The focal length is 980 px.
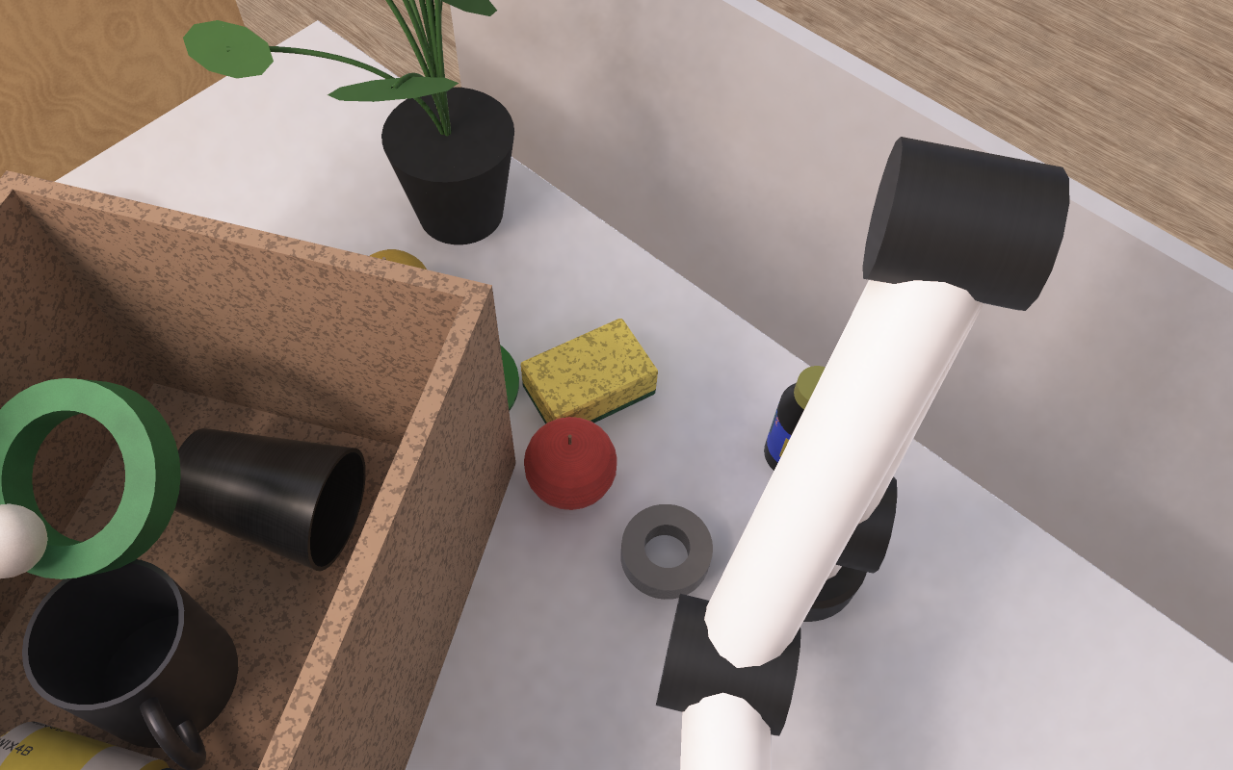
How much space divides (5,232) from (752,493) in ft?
1.673

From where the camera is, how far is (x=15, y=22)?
94.1 centimetres

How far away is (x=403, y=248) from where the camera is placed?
0.832 m

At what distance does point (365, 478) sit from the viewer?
2.350ft

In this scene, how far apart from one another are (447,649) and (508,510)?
10.8 centimetres

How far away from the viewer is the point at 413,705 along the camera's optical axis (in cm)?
59.8

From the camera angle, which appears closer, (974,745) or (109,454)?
(974,745)

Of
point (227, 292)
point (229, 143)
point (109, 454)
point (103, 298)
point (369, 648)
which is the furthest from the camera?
point (229, 143)

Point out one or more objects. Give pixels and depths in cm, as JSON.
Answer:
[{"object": "mug", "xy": [121, 648], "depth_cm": 64.4}]

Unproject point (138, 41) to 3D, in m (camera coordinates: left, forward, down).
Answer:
(0.514, 1.052, -0.369)

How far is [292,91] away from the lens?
0.925 m

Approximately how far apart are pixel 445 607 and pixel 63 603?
0.726 ft

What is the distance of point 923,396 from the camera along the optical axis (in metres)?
0.434

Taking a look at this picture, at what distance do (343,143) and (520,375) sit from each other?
301mm

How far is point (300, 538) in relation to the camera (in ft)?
2.036

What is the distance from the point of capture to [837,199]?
0.900m

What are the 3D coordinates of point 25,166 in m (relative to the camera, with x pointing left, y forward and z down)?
(0.626, 1.037, -0.232)

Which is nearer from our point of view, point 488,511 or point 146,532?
point 146,532
